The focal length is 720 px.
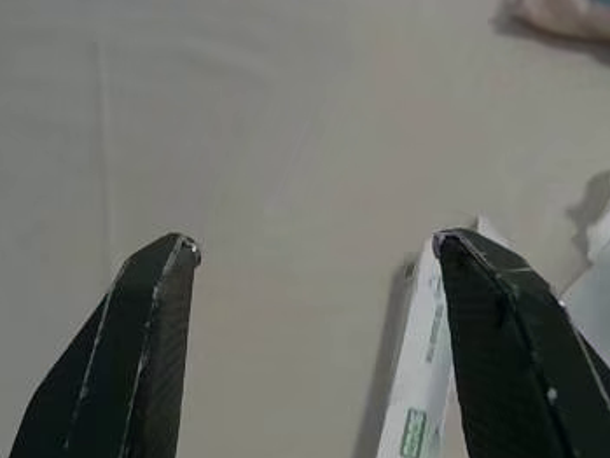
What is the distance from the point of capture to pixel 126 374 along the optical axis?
0.075m

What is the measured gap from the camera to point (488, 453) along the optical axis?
89mm

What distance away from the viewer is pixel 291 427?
37.8 cm

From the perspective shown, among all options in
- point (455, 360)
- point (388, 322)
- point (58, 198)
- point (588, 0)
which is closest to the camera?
point (455, 360)

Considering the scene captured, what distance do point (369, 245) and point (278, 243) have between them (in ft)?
0.186

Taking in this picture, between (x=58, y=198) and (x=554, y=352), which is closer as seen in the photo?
(x=554, y=352)

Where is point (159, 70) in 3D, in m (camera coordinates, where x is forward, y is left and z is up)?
(0.567, 0.118, 0.129)

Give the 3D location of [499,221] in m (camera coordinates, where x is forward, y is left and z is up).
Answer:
(0.424, -0.114, 0.005)

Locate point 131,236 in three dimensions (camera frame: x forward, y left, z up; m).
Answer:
(0.472, 0.116, -0.005)

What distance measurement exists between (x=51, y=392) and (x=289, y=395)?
12.69 inches

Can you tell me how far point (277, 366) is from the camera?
1.306 feet

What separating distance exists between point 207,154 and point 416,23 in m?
0.190

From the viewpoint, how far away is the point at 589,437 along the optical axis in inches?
2.79

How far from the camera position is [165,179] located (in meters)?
0.495

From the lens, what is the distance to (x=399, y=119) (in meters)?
0.484

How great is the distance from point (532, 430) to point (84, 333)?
5.0 centimetres

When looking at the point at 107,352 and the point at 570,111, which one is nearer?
the point at 107,352

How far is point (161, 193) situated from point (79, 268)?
0.245ft

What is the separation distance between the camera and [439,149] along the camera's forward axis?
0.462 m

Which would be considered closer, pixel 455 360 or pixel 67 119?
pixel 455 360

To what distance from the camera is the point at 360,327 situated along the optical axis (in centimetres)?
40.1

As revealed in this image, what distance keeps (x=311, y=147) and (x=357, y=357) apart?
15.8 cm

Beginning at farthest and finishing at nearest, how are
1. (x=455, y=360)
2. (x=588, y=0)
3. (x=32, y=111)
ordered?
(x=32, y=111) > (x=588, y=0) > (x=455, y=360)
